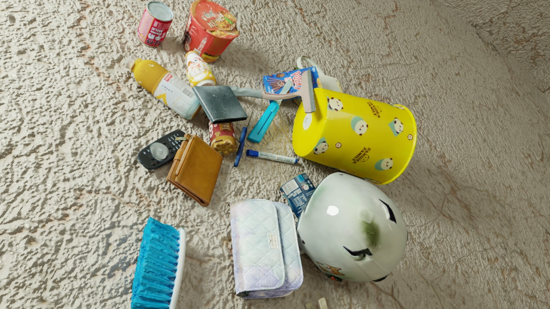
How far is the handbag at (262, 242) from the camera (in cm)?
79.3
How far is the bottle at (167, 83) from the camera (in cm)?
89.2
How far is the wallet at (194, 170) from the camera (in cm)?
82.5
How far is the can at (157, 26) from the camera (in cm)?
96.2
